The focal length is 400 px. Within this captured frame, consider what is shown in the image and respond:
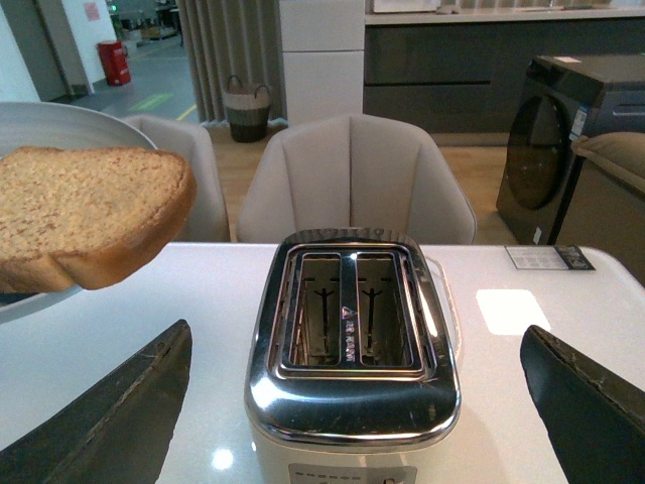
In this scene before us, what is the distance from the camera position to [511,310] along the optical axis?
0.627m

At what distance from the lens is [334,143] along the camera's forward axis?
89.5cm

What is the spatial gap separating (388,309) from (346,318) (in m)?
0.119

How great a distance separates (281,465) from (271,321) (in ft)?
0.358

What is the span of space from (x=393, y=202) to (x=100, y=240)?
0.786 meters

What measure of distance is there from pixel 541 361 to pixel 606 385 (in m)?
0.016

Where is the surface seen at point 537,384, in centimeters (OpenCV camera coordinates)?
(5.1, 3.3, 9.4)

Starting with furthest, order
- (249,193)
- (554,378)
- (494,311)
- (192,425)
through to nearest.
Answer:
(249,193), (494,311), (192,425), (554,378)

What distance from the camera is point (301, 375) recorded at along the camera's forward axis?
0.286m

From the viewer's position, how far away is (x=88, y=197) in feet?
0.685

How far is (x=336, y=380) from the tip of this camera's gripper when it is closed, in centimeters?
19.5

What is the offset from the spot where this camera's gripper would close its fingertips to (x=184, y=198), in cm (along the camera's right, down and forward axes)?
(-8.1, -4.8, 11.3)

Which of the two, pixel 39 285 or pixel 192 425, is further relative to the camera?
pixel 192 425

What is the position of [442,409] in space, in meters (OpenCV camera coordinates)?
(0.080, 0.108, 0.264)

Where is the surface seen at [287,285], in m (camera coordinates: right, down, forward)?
(-0.033, 0.037, 0.380)

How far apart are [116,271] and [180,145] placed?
2.691ft

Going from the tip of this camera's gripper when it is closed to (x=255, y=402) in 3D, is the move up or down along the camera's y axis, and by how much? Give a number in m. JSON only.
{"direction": "down", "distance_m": 0.084}

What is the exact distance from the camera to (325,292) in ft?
1.452

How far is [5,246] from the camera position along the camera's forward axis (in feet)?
0.596

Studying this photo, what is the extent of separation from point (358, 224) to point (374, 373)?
0.674 meters

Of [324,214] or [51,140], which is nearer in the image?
[51,140]

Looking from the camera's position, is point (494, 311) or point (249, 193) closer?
point (494, 311)

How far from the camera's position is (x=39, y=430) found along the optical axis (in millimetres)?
65

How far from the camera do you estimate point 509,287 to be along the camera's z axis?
2.209 ft

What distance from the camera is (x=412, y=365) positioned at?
0.294 metres

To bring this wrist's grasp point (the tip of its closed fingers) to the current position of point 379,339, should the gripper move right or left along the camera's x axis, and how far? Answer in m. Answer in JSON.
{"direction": "right", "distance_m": 0.060}

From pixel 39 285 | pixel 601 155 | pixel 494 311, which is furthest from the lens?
pixel 601 155
